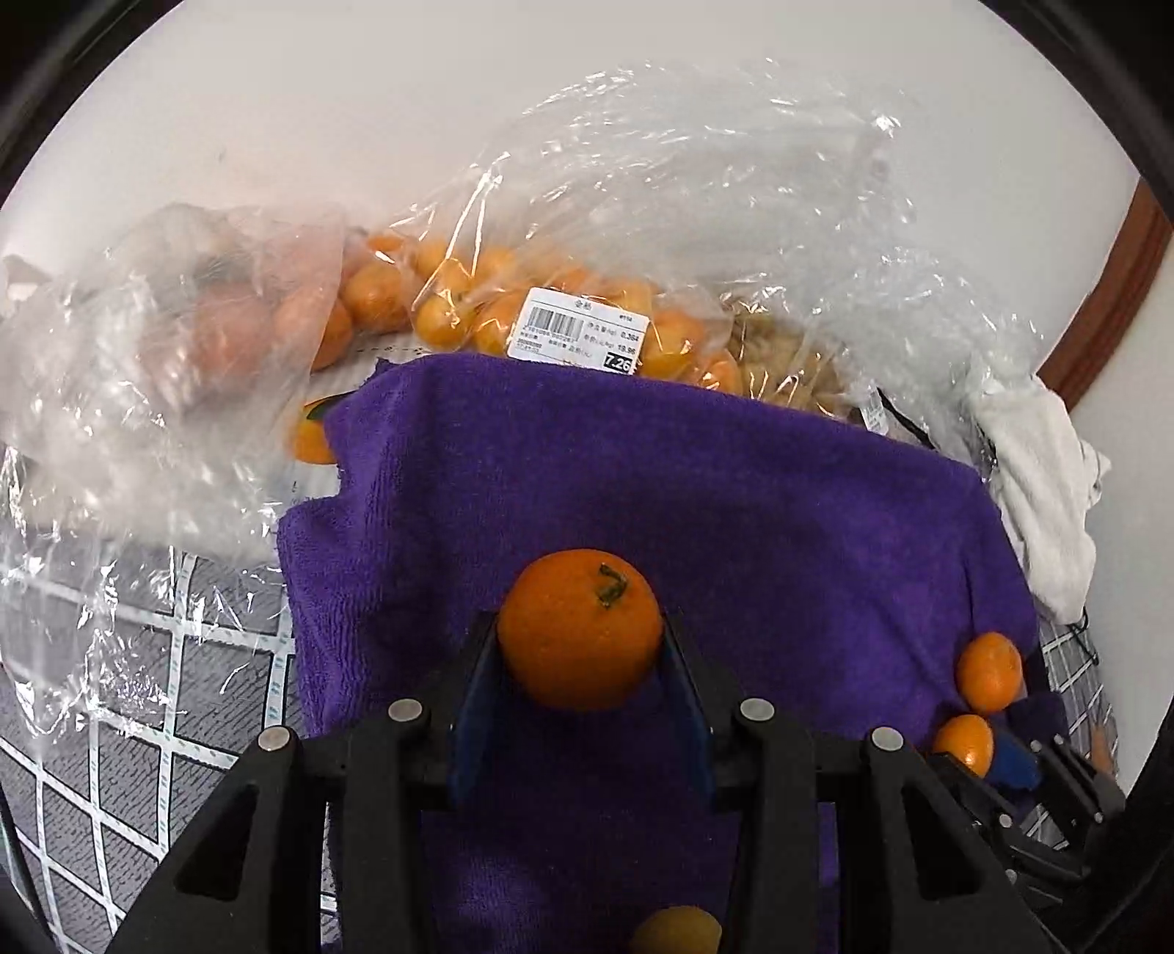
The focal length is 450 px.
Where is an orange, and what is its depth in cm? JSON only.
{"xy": [580, 614], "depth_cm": 10.1}
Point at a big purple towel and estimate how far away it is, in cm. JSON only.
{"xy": [833, 561], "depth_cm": 17.9}
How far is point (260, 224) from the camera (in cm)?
14.5
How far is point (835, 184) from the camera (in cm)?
19.8
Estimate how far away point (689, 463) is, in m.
0.174
